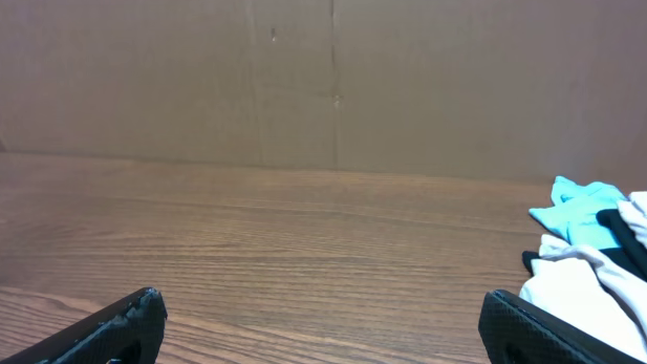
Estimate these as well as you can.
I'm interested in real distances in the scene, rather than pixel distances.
Based on this photo, what's the distance between the spot at (31, 13) and the spot at (315, 98)?
~56.0 centimetres

Does the camera see the spot at (31, 13) at a greater distance than the spot at (410, 337)?
yes

Camera distance of the spot at (592, 50)?
~48.8 centimetres

I want to know how far the spot at (30, 184) is from the camera.
~63.1 centimetres

Give me the depth of the spot at (315, 98).
~59.6 centimetres

